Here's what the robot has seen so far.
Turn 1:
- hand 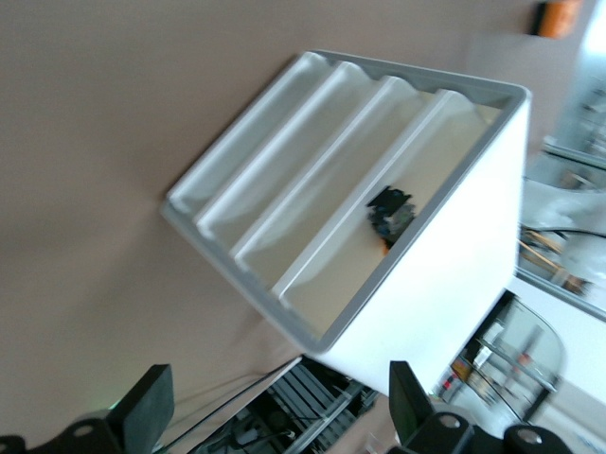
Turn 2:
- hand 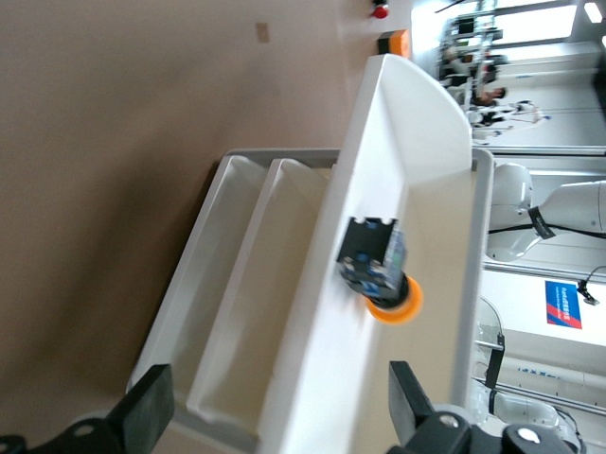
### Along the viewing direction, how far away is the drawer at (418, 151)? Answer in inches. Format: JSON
{"answer_in": 12.2}

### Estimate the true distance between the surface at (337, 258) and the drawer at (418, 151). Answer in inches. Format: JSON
{"answer_in": 6.1}

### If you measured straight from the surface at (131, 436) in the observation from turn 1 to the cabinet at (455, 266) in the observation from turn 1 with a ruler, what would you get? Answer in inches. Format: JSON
{"answer_in": 12.2}

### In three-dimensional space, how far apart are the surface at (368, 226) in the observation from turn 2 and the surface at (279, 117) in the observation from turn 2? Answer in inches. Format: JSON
{"answer_in": 14.6}

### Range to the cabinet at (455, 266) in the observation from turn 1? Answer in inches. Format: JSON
{"answer_in": 13.9}

